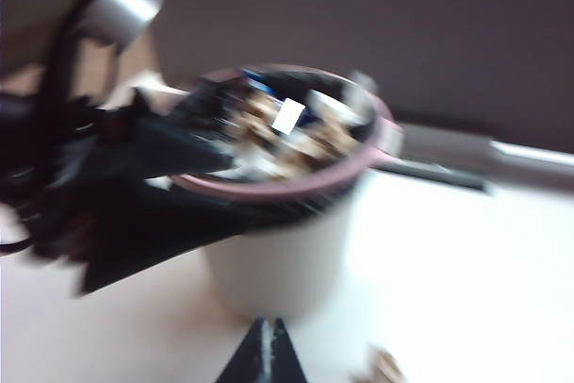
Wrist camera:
Distance of the trash can at pixel (284, 212) from the gripper fingertips?
A: 28.2 cm
B: 13.1 cm
Answer: A
